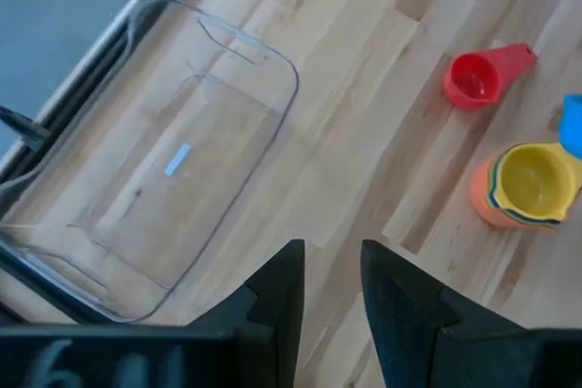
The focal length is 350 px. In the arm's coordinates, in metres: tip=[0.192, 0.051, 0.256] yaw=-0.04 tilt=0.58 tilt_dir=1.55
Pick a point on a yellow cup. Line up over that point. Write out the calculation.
Yellow cup: pixel (537, 176)
Going straight down, the gripper lands at: (318, 271)
Gap right in the picture ≈ 0.216 m
Gap up in the picture ≈ 0.091 m
Picture right, in the arm's axes = (cos(yaw), sin(yaw)) = (cos(-0.04), sin(-0.04)) = (0.999, -0.040)
Picture up, in the arm's axes = (-sin(yaw), cos(yaw)) = (0.040, 0.999)
Move = gap right · picture right + gap up · picture up = 0.216 · (0.999, -0.040) + 0.091 · (0.040, 0.999) = (0.219, 0.082) m
New position = tip + move = (0.192, 0.051) + (0.219, 0.082) = (0.411, 0.133) m
Length of the move = √(0.219² + 0.082²) = 0.234 m
Lined up already (within 0.02 m)? 0.234 ≥ 0.02, so no
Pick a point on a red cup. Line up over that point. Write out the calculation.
Red cup: pixel (483, 72)
Going straight down, the gripper lands at: (318, 271)
Gap right in the picture ≈ 0.189 m
Gap up in the picture ≈ 0.222 m
Picture right, in the arm's axes = (cos(yaw), sin(yaw)) = (cos(-0.04), sin(-0.04)) = (0.999, -0.040)
Picture up, in the arm's axes = (-sin(yaw), cos(yaw)) = (0.040, 0.999)
Move = gap right · picture right + gap up · picture up = 0.189 · (0.999, -0.040) + 0.222 · (0.040, 0.999) = (0.198, 0.214) m
New position = tip + move = (0.192, 0.051) + (0.198, 0.214) = (0.390, 0.265) m
Length of the move = √(0.198² + 0.214²) = 0.292 m
Lined up already (within 0.02 m)? 0.292 ≥ 0.02, so no
